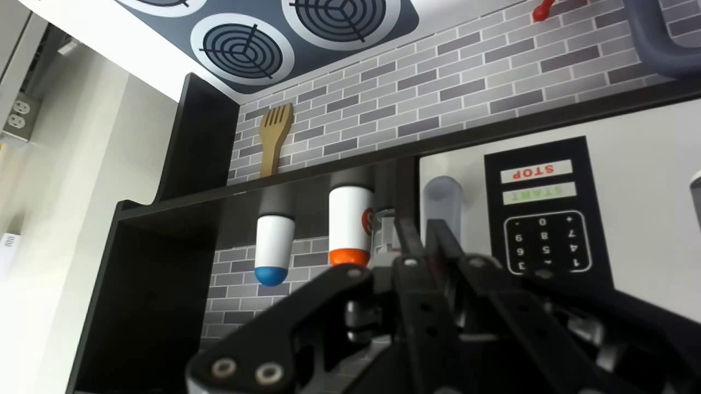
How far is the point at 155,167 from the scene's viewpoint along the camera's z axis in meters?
0.772

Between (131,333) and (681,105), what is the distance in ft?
1.466

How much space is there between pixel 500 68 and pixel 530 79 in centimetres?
3.1

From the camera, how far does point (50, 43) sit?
3.434 ft

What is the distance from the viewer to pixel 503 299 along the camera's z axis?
0.333ft

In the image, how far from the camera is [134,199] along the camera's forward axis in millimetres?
732

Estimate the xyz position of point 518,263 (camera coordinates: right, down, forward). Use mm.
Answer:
(81, 31, 192)

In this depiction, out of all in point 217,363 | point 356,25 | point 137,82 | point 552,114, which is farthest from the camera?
point 137,82

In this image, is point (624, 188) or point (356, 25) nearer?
point (624, 188)

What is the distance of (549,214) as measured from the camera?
0.192m

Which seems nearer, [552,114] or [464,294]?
[464,294]

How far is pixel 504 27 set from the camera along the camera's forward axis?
378 mm

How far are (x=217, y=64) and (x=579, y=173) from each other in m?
0.430

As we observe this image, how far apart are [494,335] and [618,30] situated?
33.0cm

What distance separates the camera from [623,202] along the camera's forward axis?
0.178 m

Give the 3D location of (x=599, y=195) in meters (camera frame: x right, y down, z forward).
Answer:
(0.114, -0.002, 0.184)

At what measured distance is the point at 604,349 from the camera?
0.106 m
